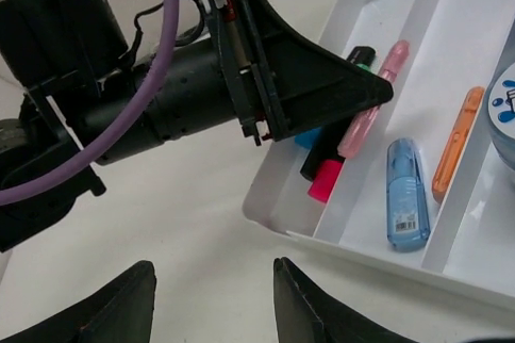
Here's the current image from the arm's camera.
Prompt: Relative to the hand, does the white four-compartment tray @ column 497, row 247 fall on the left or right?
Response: I'm going with right.

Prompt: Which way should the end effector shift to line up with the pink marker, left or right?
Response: I'm going with right.

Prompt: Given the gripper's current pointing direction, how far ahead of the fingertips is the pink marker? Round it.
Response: Approximately 14 cm.

